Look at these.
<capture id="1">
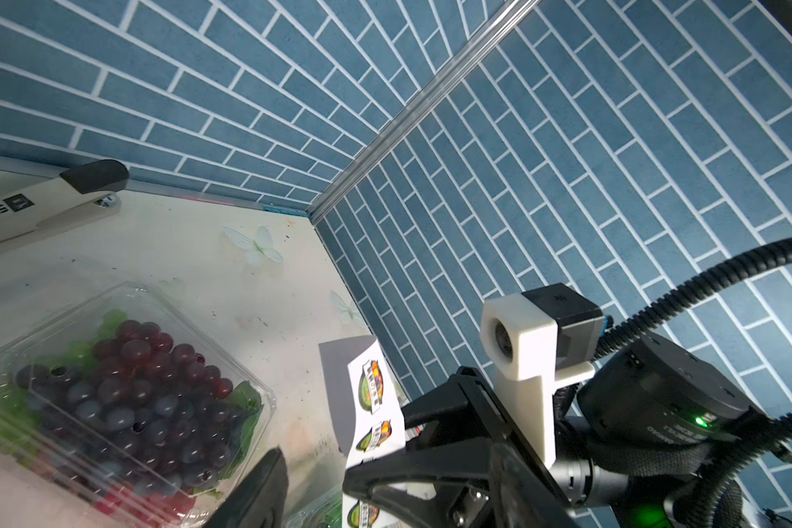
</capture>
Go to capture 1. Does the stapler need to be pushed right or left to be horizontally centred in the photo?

Right

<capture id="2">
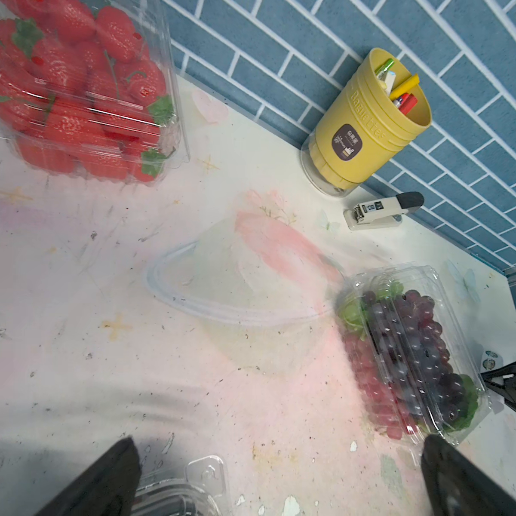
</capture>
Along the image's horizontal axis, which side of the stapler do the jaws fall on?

Left

